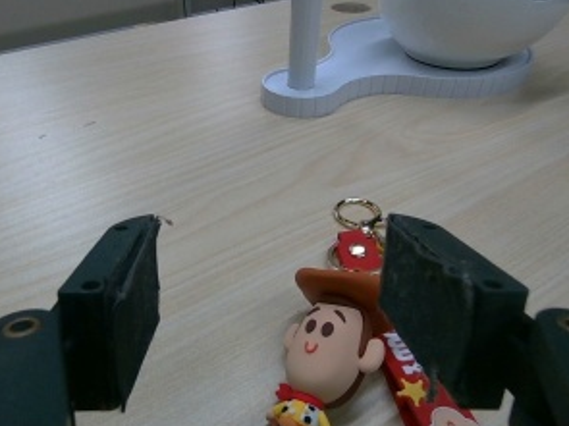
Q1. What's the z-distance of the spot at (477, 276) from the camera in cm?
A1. 7.5

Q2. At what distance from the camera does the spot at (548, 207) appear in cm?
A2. 23.4

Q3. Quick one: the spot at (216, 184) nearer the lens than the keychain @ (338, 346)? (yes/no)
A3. no

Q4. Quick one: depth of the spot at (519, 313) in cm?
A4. 7.3

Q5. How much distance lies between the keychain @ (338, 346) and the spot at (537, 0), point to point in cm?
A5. 27.0

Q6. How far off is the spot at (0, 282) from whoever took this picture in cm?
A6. 16.7

